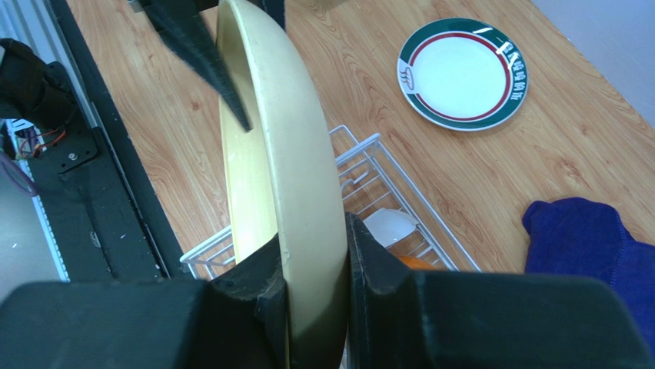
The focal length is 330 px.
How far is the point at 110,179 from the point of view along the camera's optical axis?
50.8 centimetres

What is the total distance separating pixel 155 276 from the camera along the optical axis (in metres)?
0.468

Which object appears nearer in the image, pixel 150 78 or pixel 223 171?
pixel 223 171

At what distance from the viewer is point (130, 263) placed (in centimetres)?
47.3

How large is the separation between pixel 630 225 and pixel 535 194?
133 mm

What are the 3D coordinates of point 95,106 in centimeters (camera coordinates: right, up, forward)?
(-38.1, 12.6, 54.8)

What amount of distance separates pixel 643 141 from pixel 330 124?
47.3cm

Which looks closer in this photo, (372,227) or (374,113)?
(372,227)

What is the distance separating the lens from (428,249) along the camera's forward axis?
0.443 meters

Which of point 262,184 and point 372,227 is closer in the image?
point 262,184

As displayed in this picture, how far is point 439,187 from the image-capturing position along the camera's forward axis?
0.489 metres

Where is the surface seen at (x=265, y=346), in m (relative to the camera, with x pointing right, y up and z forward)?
(-0.011, -0.030, 0.060)

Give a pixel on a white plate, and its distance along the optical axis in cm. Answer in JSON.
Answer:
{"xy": [461, 73], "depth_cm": 52.4}

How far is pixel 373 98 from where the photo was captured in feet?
1.739

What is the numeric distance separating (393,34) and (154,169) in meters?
0.448

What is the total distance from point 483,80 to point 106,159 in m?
0.606

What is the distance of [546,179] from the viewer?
48.6 cm

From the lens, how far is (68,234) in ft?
1.585
